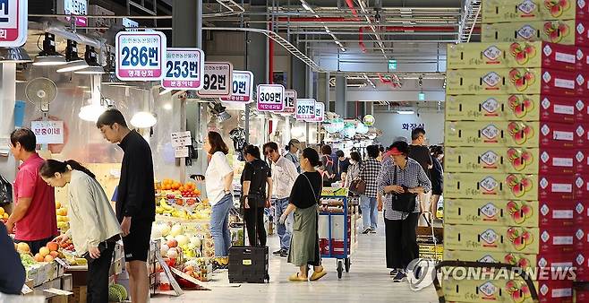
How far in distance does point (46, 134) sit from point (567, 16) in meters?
8.27

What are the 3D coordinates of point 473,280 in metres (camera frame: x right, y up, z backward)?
(1.09, -0.78, -6.36)

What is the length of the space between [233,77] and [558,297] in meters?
12.7

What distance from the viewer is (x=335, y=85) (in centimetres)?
3916

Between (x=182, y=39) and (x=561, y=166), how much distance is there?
1027cm

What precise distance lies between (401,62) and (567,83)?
23.7 m

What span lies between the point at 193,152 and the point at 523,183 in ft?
40.0

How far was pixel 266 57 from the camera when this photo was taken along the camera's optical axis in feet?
77.1

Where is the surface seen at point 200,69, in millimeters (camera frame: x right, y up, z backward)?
(-1325, 1149, -14742)

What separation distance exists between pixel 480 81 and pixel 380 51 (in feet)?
79.3

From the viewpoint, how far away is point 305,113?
92.8 ft

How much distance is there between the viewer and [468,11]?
54.9 ft

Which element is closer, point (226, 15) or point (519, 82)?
point (519, 82)

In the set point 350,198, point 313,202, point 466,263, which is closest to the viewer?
point 466,263

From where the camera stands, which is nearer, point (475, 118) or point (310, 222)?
point (475, 118)

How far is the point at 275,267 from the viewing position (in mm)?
14117

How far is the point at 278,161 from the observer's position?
1587 centimetres

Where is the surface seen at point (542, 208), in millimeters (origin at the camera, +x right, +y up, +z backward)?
(1473, -337, -6230)

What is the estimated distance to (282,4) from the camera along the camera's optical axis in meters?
22.5

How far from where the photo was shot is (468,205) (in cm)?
638

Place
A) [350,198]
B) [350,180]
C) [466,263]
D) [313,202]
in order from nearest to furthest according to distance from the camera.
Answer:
[466,263] < [313,202] < [350,198] < [350,180]

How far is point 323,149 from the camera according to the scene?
23.0 meters
